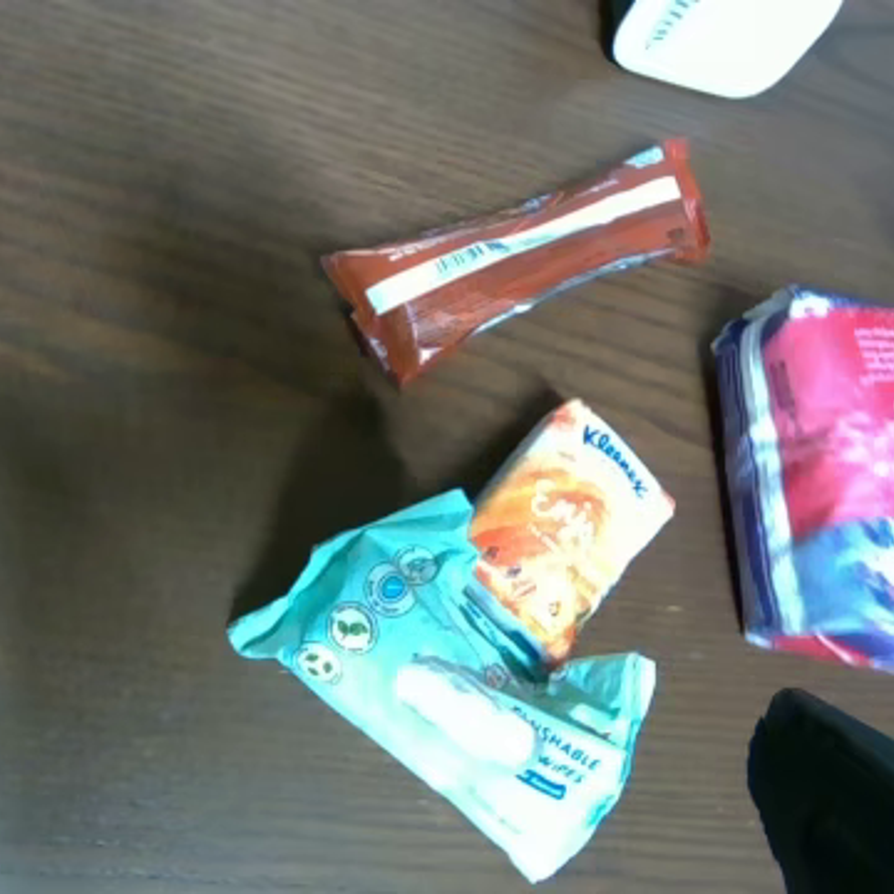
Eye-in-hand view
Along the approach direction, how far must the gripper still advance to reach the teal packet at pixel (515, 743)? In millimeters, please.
86 mm
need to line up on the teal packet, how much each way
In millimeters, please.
right 40 mm; down 91 mm
